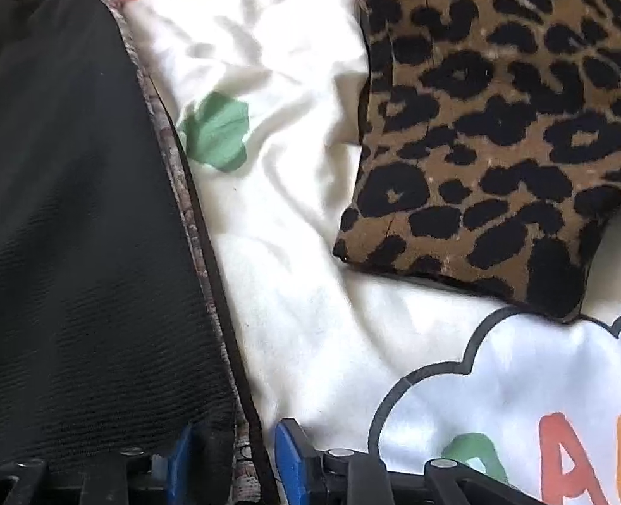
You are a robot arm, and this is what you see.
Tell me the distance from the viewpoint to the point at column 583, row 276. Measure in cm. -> 14.1 centimetres.
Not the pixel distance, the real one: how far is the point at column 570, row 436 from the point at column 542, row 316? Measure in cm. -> 4.2 centimetres.
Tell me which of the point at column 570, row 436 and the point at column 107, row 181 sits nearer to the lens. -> The point at column 570, row 436.
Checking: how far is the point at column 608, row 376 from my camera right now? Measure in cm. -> 13.7 centimetres.
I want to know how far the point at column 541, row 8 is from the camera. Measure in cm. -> 15.9 centimetres.
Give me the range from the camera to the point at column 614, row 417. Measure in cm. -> 13.2 centimetres.
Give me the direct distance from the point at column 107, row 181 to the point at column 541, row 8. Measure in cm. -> 19.3 centimetres.
